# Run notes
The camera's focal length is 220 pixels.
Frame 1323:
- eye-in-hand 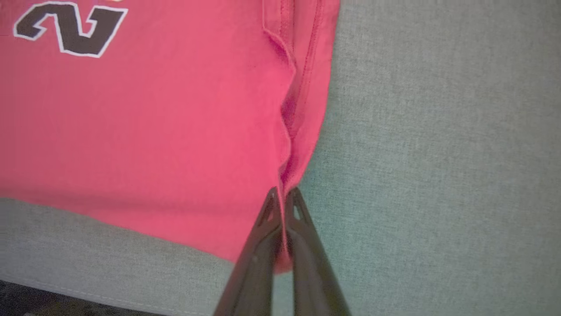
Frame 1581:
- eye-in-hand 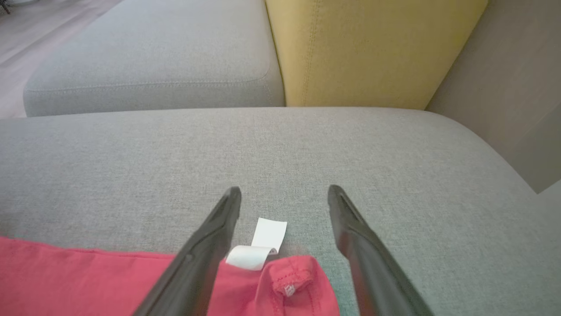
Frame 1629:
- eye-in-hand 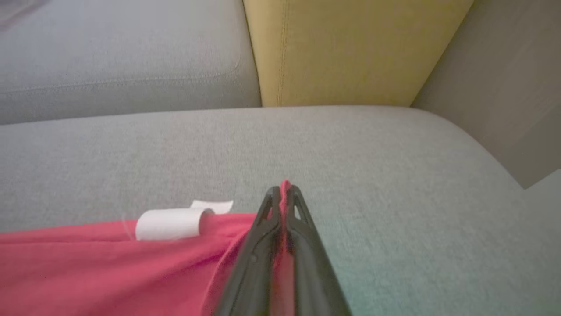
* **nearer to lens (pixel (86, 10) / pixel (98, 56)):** pixel (98, 56)
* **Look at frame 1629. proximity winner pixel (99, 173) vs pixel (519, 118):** pixel (99, 173)
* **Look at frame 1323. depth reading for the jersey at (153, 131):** 0.152 m
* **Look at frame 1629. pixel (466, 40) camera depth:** 0.331 m
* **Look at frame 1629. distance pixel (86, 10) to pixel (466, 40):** 0.740 m
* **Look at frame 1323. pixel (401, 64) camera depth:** 0.154 m
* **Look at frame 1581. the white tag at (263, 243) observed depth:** 0.173 m
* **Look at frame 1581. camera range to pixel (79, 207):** 0.185 m
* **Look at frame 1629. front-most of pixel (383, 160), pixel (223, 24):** pixel (383, 160)
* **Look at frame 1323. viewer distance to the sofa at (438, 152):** 0.152 m
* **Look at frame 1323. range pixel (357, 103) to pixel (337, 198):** 0.069 m
